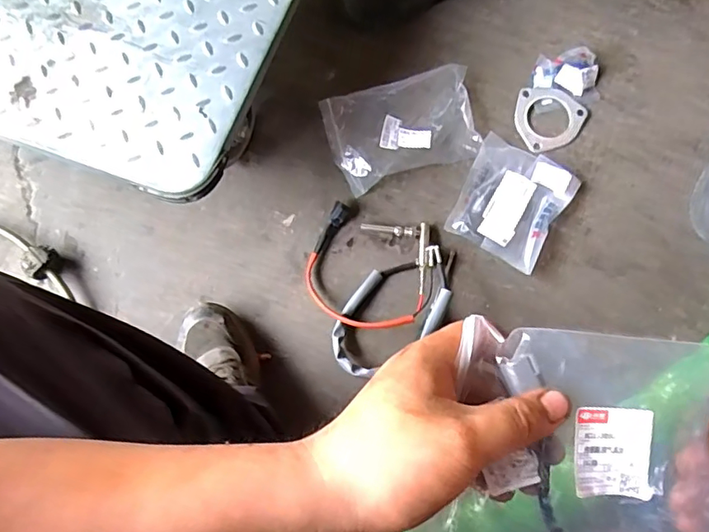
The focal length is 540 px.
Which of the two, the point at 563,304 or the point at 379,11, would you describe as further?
the point at 379,11

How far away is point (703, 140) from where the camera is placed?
82.1 centimetres

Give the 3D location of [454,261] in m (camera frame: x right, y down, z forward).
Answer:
(0.148, -0.007, 0.790)

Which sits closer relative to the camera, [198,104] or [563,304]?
[198,104]

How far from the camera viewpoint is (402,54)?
0.886 meters

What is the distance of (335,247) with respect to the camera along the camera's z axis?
2.626ft

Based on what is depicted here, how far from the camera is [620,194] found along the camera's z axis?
2.639ft

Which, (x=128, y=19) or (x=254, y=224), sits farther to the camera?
(x=254, y=224)

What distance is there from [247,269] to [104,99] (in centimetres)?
28.5

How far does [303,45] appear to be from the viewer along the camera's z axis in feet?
2.832

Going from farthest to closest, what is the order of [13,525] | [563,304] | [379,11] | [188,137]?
[379,11]
[563,304]
[188,137]
[13,525]

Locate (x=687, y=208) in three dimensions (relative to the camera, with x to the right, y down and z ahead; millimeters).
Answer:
(495, -86, 791)

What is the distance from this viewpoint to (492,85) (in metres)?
0.862

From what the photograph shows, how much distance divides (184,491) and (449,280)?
59.2 cm

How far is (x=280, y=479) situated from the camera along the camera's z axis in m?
0.244

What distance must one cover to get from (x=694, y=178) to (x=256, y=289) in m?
0.679

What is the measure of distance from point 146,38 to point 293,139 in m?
0.252

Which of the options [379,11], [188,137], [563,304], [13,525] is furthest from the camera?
[379,11]

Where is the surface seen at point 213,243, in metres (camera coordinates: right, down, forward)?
(-0.207, -0.033, 0.804)

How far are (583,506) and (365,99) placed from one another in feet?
2.135

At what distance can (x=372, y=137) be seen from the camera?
0.795 m

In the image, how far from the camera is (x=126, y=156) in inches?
25.37

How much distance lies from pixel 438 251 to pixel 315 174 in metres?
0.228
